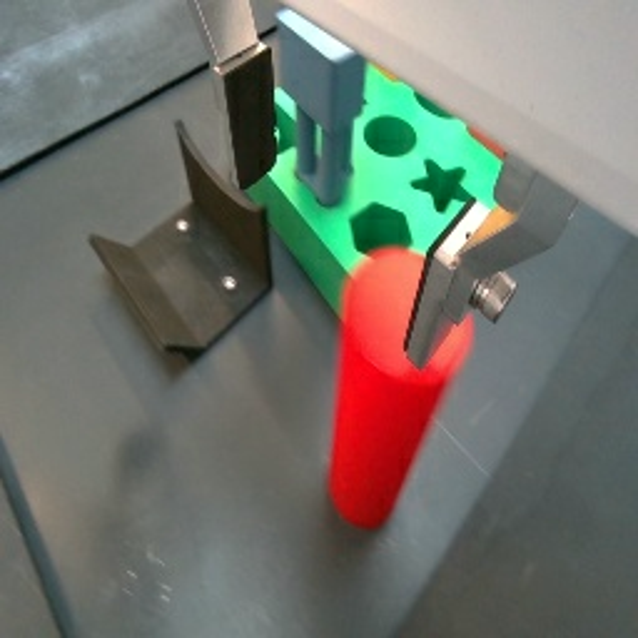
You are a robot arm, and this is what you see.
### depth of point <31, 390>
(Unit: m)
Roughly 0.304 m.

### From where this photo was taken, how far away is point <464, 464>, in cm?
Somewhere near 27.9 cm.

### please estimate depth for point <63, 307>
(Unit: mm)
About 341 mm.

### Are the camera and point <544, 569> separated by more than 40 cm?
nope

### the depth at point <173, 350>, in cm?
Its depth is about 29.0 cm.

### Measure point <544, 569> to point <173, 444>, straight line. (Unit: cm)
About 24.0 cm.

